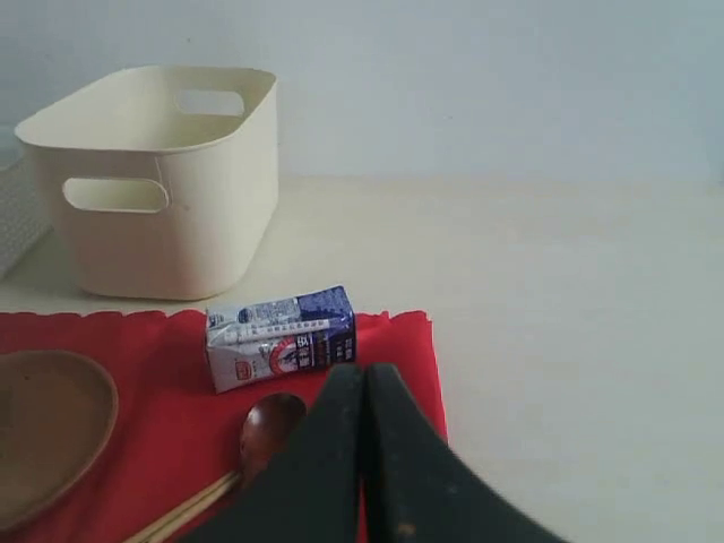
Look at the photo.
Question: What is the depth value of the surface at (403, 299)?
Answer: 0.489 m, roughly.

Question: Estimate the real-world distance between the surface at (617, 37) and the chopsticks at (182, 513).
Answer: approx 0.601 m

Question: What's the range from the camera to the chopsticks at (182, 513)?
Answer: 0.314 m.

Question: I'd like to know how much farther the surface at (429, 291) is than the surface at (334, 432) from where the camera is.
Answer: Close to 0.412 m.

